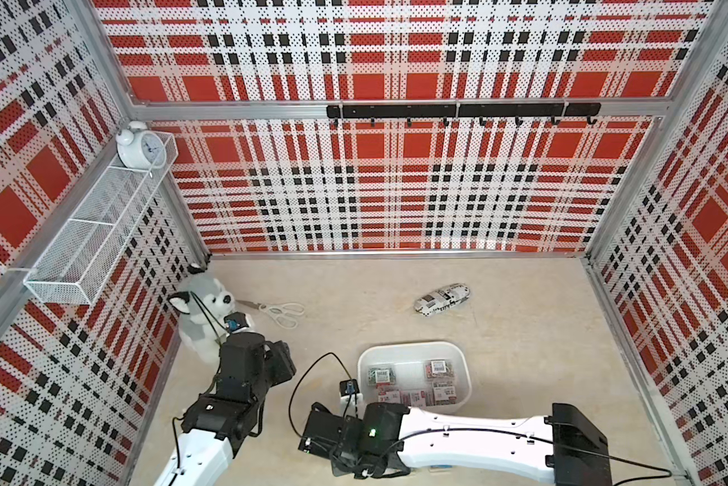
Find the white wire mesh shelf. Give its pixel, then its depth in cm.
(76, 268), 69.4 cm
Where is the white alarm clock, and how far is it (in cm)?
(136, 147), 81.0 cm
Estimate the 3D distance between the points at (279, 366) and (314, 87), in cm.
60.0
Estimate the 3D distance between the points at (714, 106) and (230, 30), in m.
0.975
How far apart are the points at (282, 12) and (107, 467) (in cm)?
96.9
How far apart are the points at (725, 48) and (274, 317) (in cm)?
113.3
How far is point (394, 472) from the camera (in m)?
0.530
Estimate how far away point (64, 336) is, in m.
0.737
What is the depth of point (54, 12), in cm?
72.5
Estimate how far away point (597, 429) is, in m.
0.500
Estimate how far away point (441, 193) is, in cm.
113.8
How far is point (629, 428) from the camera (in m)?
0.912
